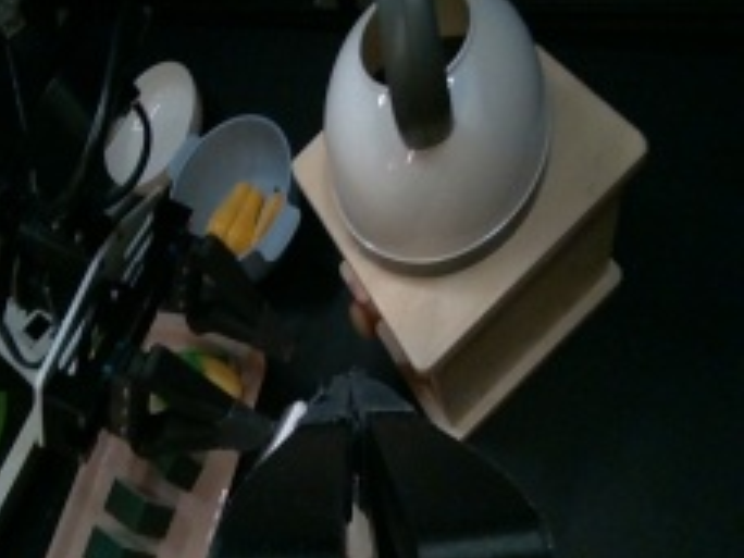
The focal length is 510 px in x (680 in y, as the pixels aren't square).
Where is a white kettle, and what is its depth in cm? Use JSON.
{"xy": [438, 119], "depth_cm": 21.6}
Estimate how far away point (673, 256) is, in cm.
34.2
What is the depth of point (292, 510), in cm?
8.2
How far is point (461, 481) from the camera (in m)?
0.087
